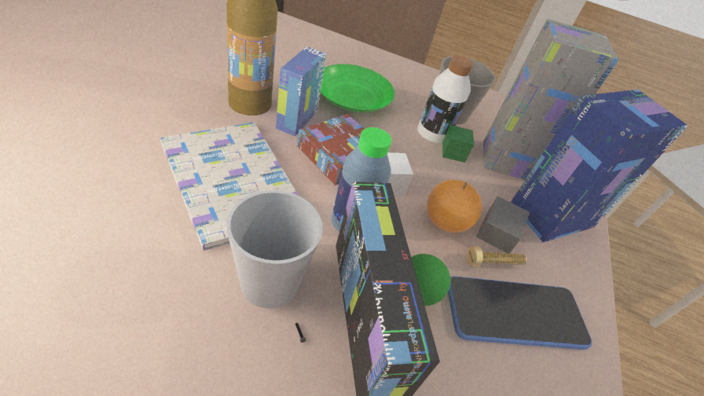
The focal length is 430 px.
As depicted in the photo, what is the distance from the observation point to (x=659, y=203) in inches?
71.75

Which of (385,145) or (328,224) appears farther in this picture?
(328,224)

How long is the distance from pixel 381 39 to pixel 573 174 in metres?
1.700

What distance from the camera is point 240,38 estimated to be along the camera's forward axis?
51.4 cm

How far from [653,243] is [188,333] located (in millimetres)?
2100

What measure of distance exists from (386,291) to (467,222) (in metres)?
0.194

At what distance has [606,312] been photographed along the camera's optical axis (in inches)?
18.66

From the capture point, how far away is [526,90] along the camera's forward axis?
0.522m

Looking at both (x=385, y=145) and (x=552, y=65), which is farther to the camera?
(x=552, y=65)

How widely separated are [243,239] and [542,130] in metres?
0.398

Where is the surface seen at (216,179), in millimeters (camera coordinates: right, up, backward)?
(-153, 21, -485)

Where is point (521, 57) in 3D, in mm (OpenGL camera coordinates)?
(651, 539, -1652)

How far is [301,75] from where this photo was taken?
1.689 ft

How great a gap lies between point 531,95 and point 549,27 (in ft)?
0.255

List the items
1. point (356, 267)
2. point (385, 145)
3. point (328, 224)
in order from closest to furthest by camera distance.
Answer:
point (356, 267)
point (385, 145)
point (328, 224)

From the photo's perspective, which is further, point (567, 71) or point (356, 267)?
point (567, 71)

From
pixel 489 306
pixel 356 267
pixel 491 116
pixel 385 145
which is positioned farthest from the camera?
pixel 491 116

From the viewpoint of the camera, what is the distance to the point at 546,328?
17.11 inches

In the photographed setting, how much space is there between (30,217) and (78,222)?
44 mm

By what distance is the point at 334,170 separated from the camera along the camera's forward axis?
0.518m

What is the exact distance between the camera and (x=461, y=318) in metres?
0.423

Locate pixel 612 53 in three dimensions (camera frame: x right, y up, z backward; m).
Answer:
(0.291, 0.161, -0.481)

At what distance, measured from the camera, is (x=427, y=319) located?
12.21 inches
